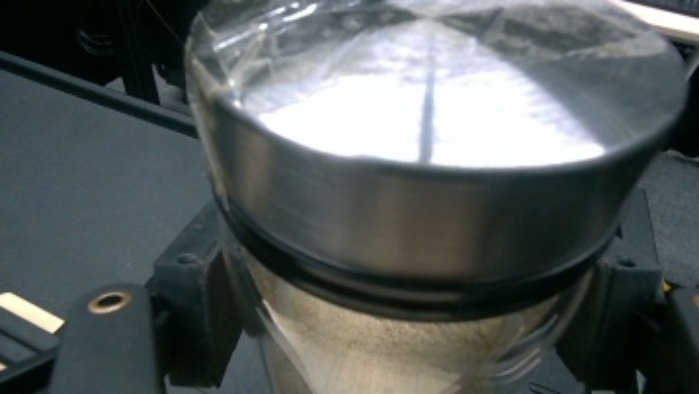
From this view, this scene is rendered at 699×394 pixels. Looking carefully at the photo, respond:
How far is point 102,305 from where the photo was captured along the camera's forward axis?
6.8 centimetres

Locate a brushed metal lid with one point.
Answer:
[442, 102]

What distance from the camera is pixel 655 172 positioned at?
1785 mm

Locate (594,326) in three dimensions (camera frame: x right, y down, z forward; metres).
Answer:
(0.043, 0.023, 0.075)

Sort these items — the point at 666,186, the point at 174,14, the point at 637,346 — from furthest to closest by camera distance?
the point at 666,186, the point at 174,14, the point at 637,346

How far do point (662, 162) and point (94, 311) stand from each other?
7.473 ft

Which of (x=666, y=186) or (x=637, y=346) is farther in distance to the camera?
(x=666, y=186)

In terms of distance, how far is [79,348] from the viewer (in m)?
0.058

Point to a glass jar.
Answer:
(422, 197)

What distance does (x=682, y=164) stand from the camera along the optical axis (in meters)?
1.851

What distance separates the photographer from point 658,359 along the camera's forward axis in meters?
0.068

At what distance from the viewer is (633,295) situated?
0.234ft

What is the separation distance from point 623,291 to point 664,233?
1811mm

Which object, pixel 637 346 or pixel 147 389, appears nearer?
pixel 147 389

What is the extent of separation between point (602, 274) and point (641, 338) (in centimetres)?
1.3

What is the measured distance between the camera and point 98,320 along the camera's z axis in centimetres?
6.3

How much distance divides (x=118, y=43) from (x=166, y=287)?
156.9 cm

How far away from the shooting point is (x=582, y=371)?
79 mm

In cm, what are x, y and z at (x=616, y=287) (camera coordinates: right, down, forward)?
(4.4, 1.5, 7.1)
